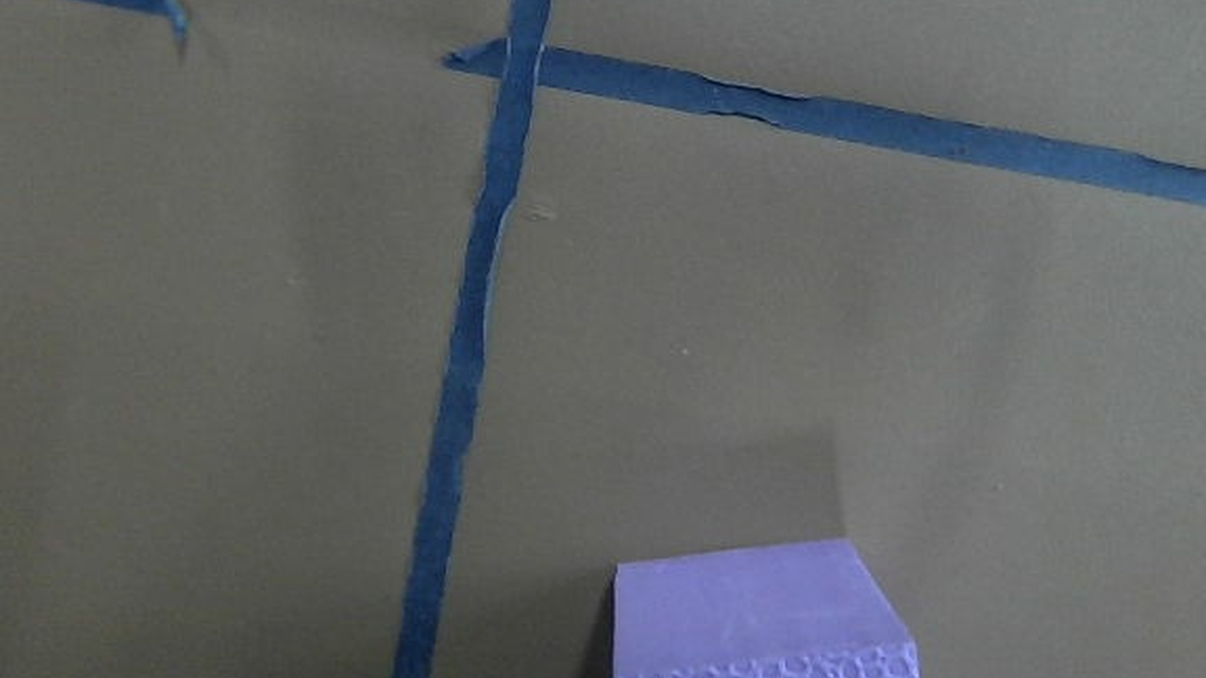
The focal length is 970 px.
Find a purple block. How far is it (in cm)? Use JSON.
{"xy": [750, 651], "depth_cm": 19.4}
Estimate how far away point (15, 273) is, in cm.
23.8
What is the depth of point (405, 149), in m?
0.241
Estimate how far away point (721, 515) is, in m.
0.249
